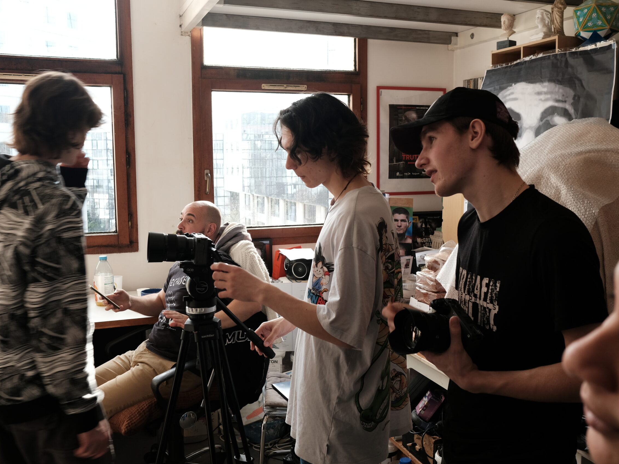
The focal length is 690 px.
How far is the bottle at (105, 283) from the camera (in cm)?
363.4
